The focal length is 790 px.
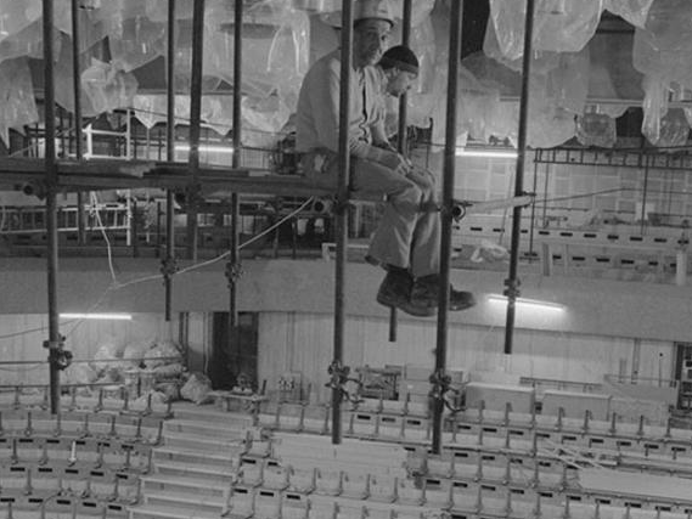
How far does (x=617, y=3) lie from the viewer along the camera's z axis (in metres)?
4.68

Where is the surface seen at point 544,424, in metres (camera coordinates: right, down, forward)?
(2.48, 2.07, 9.81)

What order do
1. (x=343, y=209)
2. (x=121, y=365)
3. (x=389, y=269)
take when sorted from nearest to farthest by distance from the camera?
(x=343, y=209)
(x=389, y=269)
(x=121, y=365)

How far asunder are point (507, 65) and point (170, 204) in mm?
2846

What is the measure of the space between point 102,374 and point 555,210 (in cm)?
989

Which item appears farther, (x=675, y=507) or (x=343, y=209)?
(x=675, y=507)

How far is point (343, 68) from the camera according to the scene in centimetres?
303

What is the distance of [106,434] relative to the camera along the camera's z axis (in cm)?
1057

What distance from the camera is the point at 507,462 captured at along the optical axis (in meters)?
9.22

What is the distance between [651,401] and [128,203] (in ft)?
27.2

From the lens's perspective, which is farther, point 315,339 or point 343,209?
point 315,339

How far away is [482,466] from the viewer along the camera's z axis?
30.5ft

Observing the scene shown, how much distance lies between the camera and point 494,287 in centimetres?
1180

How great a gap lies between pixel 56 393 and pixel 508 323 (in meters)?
2.15

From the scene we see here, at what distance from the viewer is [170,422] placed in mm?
10626

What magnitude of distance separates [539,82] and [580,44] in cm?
167

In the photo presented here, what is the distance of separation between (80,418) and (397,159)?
8659 millimetres

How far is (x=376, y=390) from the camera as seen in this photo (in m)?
11.3

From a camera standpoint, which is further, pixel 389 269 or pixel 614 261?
pixel 614 261

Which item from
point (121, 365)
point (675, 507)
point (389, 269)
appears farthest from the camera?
point (121, 365)

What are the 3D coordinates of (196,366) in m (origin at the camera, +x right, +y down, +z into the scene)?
(-2.70, 1.93, 14.45)

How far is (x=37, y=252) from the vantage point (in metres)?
12.0

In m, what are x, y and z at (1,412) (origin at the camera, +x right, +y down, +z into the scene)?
(-4.59, 2.05, 10.81)
